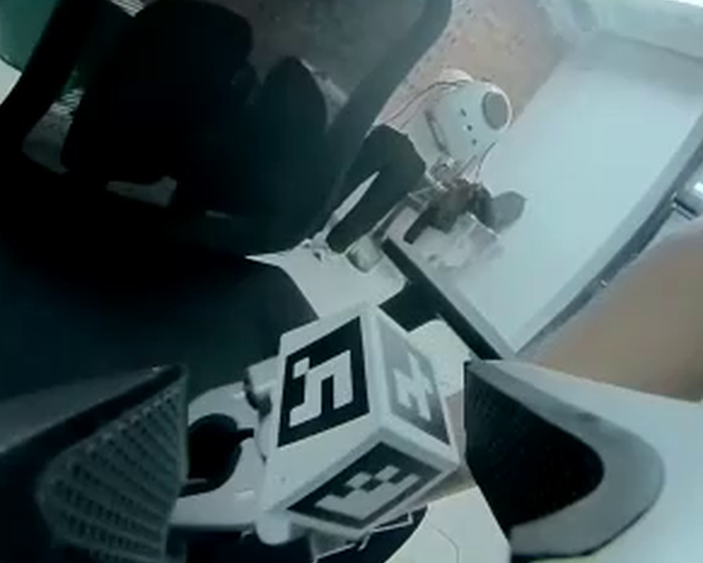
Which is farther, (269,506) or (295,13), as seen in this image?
(295,13)

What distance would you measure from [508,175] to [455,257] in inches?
36.27

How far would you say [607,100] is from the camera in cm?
233.8

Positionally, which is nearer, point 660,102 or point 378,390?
point 378,390

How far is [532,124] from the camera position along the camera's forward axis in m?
2.812

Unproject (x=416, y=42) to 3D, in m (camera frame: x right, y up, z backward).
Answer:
(0.109, 0.373, -0.492)

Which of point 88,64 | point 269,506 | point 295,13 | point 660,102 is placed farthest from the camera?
point 660,102

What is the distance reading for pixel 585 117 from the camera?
2457 mm

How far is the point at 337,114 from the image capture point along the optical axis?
0.488 m

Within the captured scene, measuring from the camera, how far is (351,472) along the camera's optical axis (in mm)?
146

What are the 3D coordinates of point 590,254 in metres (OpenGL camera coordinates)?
(1.644, 0.121, -2.293)

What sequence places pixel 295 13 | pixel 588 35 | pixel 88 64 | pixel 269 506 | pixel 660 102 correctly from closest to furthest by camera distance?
1. pixel 269 506
2. pixel 88 64
3. pixel 295 13
4. pixel 660 102
5. pixel 588 35

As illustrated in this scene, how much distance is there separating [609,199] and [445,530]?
7.553 ft

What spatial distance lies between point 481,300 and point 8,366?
2890 mm

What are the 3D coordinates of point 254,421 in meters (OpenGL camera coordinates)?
(-0.058, -0.087, -0.221)

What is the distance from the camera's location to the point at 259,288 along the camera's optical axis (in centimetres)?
55.7

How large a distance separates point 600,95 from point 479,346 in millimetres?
3103

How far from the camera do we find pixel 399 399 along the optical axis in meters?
0.158

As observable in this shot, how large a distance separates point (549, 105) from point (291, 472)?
3.489 meters

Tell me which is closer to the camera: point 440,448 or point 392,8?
point 440,448

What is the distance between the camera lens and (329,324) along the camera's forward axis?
20.0cm

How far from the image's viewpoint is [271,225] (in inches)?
22.05

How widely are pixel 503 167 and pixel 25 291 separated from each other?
327.1 centimetres
